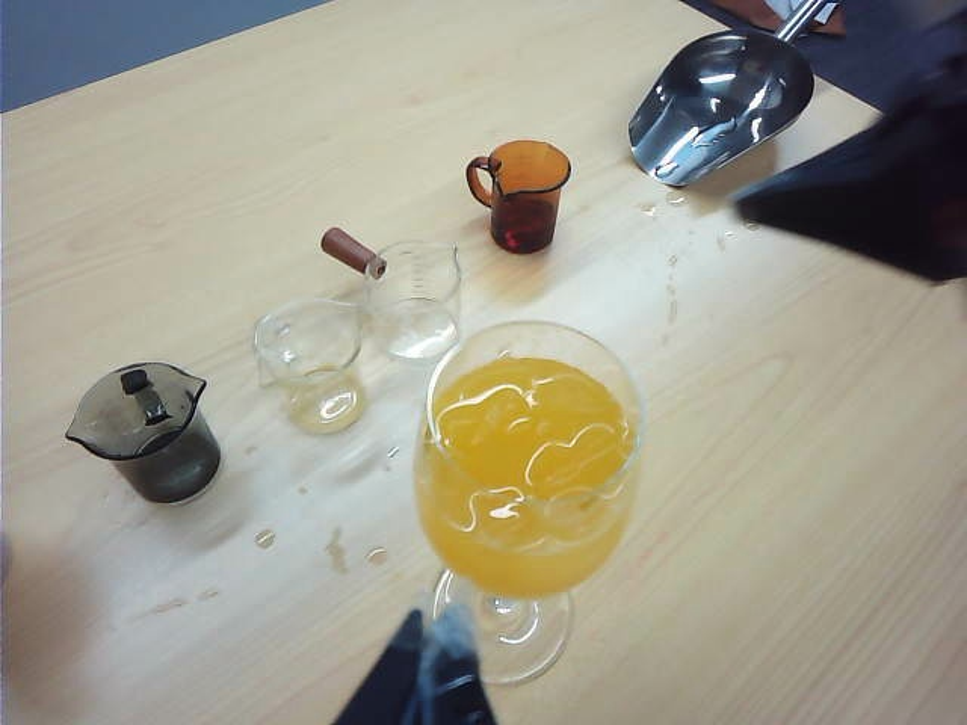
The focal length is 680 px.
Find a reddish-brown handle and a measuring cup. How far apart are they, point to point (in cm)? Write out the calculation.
Reddish-brown handle: pixel (337, 242), depth ~ 45.6 cm
Measuring cup: pixel (307, 343), depth ~ 46.1 cm
Gap across the image ~ 7.1 cm
Depth gap = 46.1 - 45.6 = 0.5 cm
Total distance = sqrt(gap across the image**2 + depth gap**2) = sqrt(7.1**2 + 0.5**2) = 7.1 cm
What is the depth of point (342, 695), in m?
0.34
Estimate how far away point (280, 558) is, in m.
0.37
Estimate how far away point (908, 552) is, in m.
0.39
